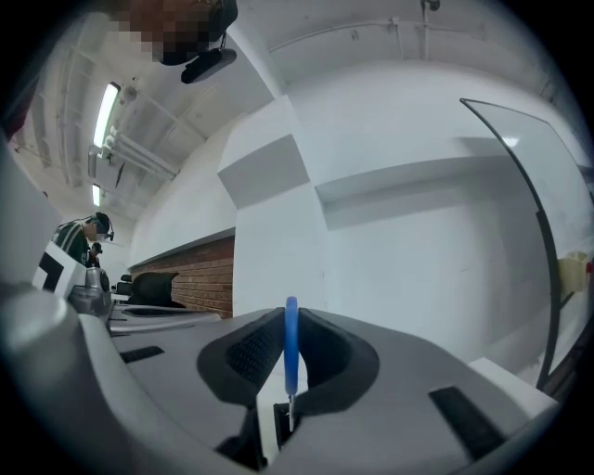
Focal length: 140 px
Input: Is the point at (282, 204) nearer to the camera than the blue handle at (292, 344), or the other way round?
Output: The blue handle at (292, 344).
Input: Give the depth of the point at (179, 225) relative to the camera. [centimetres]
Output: About 111.9 cm.
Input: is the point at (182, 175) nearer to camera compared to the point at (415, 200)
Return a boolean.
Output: False
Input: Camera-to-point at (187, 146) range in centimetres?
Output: About 164.9 cm.
